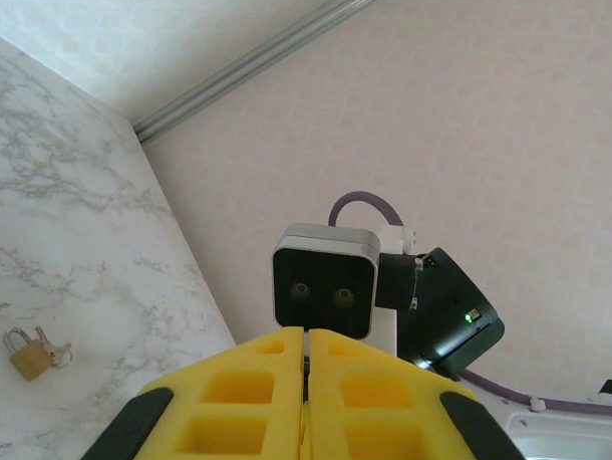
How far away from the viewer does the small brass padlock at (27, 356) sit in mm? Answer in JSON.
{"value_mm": 302}

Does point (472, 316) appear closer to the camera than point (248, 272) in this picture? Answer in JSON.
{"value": true}

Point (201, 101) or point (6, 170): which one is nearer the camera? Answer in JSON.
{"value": "point (6, 170)"}

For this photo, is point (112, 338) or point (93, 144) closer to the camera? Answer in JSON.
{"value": "point (112, 338)"}

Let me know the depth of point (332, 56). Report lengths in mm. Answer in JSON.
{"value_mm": 798}

